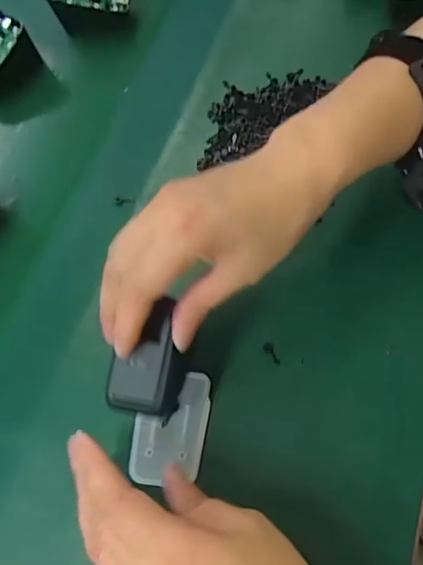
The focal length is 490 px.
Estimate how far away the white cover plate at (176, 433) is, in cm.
31.0
